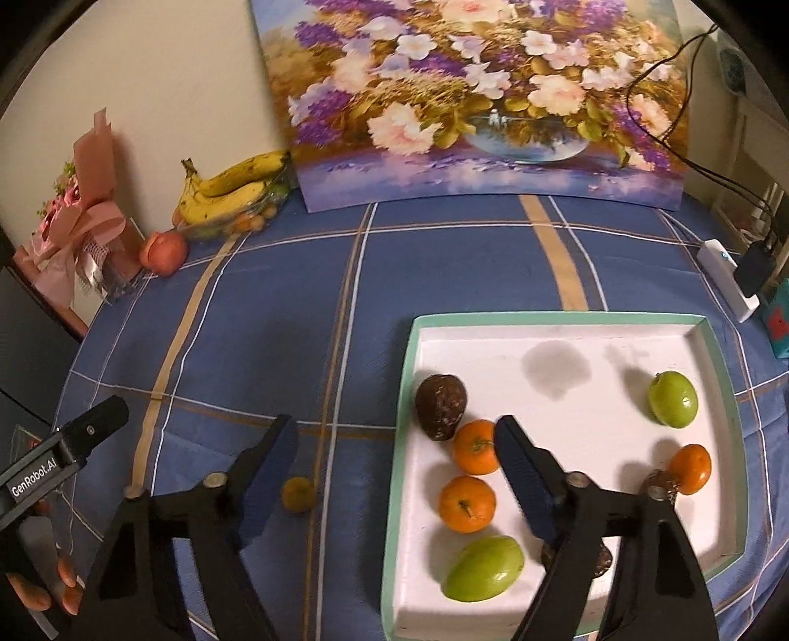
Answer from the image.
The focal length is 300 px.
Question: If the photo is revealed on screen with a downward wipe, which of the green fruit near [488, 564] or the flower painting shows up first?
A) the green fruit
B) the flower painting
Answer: B) the flower painting

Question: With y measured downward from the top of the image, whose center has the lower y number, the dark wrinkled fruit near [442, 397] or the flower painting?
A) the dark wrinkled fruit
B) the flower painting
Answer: B) the flower painting

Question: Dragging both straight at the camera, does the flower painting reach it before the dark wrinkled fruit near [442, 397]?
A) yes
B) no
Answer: B) no

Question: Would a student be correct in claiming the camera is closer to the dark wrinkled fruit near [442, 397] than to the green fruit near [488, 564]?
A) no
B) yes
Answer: A) no

